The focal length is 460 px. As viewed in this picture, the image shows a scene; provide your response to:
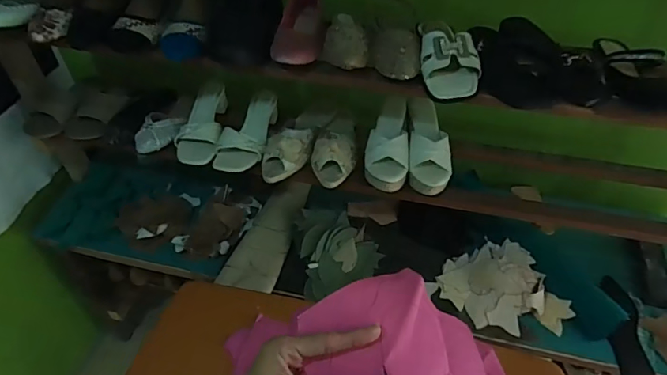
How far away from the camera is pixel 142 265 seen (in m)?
1.05

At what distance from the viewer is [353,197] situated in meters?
1.21

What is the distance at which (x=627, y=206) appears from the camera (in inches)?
50.10

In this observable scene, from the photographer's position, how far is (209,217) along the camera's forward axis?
3.500 ft

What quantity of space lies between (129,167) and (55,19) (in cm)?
52.6

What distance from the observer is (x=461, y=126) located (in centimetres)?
120.3

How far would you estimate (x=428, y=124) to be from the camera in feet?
3.09

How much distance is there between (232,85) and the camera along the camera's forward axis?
41.96 inches

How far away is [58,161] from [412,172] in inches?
36.96

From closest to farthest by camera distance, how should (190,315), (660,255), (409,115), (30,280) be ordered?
1. (190,315)
2. (409,115)
3. (660,255)
4. (30,280)

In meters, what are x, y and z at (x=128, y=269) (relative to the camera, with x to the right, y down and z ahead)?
(-0.551, 0.220, 1.200)

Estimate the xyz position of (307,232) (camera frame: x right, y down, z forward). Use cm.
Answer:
(-6.1, 10.0, 101.5)

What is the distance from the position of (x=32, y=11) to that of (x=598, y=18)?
1067 mm

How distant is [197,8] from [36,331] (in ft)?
3.43

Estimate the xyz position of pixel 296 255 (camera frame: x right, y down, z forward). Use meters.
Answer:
(-0.084, 0.154, 1.019)

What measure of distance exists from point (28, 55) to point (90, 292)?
65.6cm

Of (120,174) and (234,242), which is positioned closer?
(234,242)

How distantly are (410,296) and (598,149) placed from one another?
95.1cm

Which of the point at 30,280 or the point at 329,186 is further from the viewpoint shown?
the point at 30,280

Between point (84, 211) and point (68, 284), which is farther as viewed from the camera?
point (68, 284)

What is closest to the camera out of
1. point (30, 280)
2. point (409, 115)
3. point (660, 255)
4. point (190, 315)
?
point (190, 315)

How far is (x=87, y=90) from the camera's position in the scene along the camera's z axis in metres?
1.07

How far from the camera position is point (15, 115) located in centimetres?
106.3
